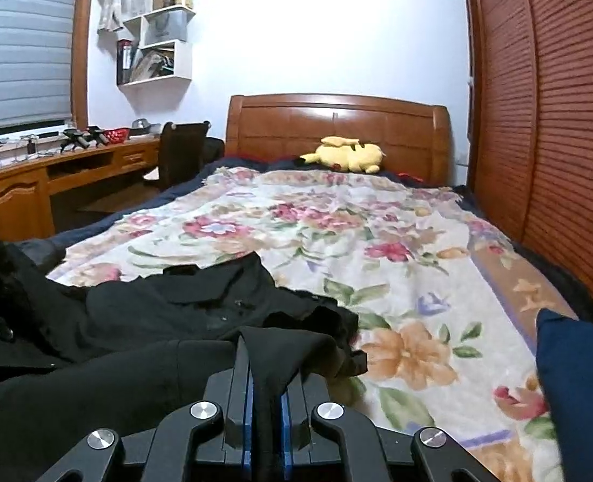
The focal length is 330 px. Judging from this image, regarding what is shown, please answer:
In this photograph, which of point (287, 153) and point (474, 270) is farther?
point (287, 153)

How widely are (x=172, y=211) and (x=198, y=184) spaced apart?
1.858 feet

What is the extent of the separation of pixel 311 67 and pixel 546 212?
69.19 inches

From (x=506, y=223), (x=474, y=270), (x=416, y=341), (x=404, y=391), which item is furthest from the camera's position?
(x=506, y=223)

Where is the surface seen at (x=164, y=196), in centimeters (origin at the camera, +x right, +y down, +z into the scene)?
(-53.3, -18.6, 128.6)

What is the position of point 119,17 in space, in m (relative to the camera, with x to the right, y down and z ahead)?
(-1.194, -1.619, 1.717)

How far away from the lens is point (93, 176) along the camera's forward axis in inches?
63.76

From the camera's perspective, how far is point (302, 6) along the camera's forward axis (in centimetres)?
188.8

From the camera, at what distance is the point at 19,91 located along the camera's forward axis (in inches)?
52.41

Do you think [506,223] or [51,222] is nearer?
[506,223]

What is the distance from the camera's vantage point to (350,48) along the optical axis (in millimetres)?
1902

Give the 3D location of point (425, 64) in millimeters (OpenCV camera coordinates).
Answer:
(832, -1120, 1795)

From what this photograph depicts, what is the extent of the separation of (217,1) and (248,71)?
2.195 ft

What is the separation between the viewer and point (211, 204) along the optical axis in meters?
1.14

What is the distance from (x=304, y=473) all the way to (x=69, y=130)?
2.27 m

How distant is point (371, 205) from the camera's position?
1.19m

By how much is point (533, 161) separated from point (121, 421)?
1.10m

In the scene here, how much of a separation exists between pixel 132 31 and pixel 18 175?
1640mm

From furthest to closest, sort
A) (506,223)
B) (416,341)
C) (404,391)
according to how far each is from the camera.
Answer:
(506,223) > (416,341) > (404,391)

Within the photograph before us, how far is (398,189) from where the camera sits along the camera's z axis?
62.23 inches

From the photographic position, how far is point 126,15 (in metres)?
1.89

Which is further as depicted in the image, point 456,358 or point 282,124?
point 282,124

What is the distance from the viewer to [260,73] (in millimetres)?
2096
